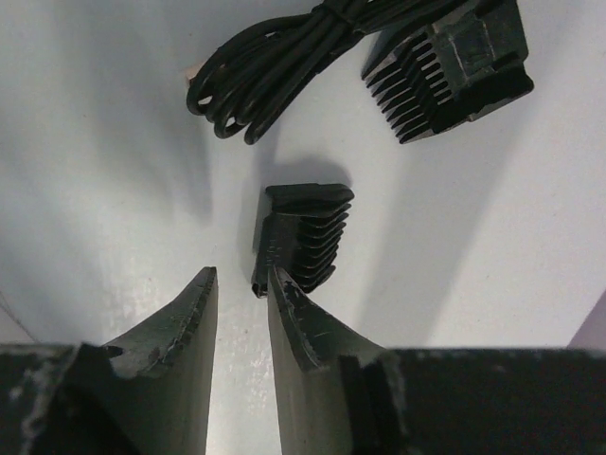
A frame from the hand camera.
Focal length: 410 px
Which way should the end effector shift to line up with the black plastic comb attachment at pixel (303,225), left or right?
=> Right
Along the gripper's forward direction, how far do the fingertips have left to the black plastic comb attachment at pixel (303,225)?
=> 2.4 cm
